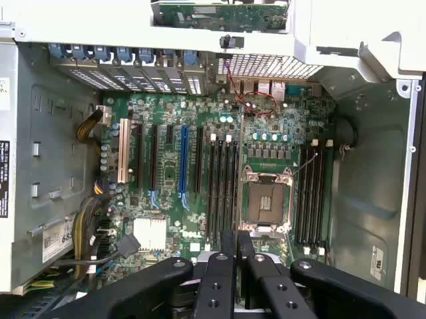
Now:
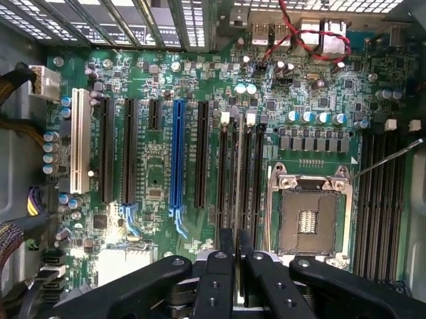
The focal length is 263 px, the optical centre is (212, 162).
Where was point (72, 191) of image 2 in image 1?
[119, 181]
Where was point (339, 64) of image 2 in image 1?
[283, 104]
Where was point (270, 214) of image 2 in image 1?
[241, 198]
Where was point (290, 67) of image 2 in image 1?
[254, 106]
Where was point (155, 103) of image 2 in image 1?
[170, 127]
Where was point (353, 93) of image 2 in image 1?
[294, 122]
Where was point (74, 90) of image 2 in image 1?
[121, 119]
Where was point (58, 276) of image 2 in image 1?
[108, 234]
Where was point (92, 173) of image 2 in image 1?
[131, 170]
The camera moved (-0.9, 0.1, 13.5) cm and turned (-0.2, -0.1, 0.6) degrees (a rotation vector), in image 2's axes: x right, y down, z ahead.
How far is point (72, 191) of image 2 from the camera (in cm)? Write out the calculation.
In image 1: (119, 181)
Lens distortion: small
With the camera's turn undone = (119, 181) rotated by (0.2, 0.1, -0.6) degrees = (120, 181)
Disparity in x = 120 - 72 = 48 px
Pixels from centre = 120 - 212 = -92 px
Depth = (focal length * move right - pixels from centre * move ahead) / disparity = (263 * (-0.9) - (-92) * 13.5) / 48 = (-236.7 - (-1242)) / 48 = 1005.3 / 48 = 20.9 cm
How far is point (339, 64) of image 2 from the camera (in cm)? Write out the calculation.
In image 1: (283, 104)
Lens distortion: small
With the camera's turn undone = (283, 104) rotated by (0.2, 0.1, -0.6) degrees = (283, 102)
Disparity in x = 283 - 339 = -56 px
Pixels from centre = 283 - 212 = 71 px
Depth = (focal length * move right - pixels from centre * move ahead) / disparity = (263 * (-0.9) - 71 * 13.5) / (-56) = (-236.7 - 958.5) / (-56) = -1195.2 / (-56) = 21.3 cm
